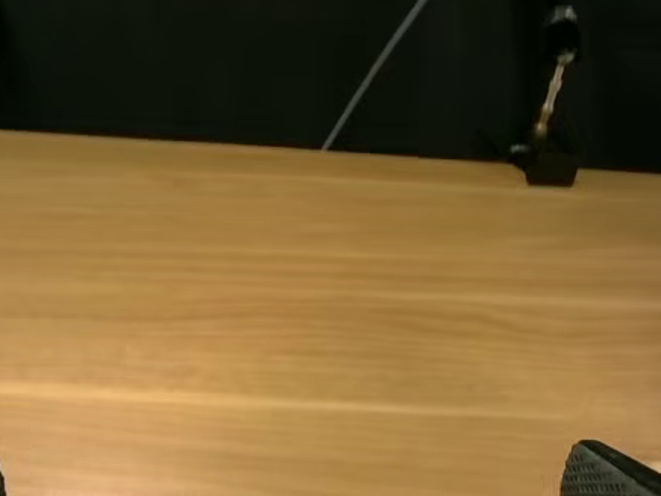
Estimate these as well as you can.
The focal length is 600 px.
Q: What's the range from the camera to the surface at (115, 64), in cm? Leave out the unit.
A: 63.4
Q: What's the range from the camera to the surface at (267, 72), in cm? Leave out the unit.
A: 66.3
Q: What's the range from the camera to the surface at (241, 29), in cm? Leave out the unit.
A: 63.8
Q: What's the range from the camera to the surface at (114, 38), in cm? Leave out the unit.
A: 62.2
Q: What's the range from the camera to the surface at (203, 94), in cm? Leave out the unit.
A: 66.3
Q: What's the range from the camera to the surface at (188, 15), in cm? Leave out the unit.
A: 62.4
